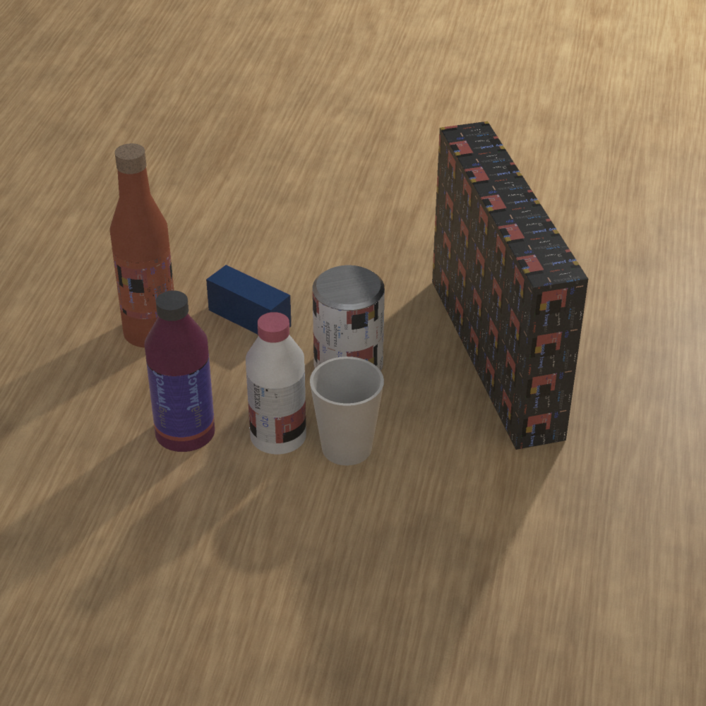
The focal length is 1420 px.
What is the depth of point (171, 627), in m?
1.25
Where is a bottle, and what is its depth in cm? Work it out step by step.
Pixel: (276, 387)
Endpoints: (247, 384), (304, 381)
Apparent size = sqrt((304 - 247)^2 + (384 - 381)^2) = 57 px
Real size ≈ 5.5 cm
Depth = focal length * real size / apparent size = 1420 * 5.5 / 57 = 137.0 cm
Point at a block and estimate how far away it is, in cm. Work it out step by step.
Pixel: (244, 298)
Endpoints: (238, 324), (259, 280)
Apparent size = sqrt((259 - 238)^2 + (324 - 280)^2) = 49 px
Real size ≈ 5.4 cm
Depth = focal length * real size / apparent size = 1420 * 5.4 / 49 = 156.5 cm
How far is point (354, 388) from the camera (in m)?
1.41
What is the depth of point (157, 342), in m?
1.34
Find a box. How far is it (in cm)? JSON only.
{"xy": [507, 284], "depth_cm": 135.9}
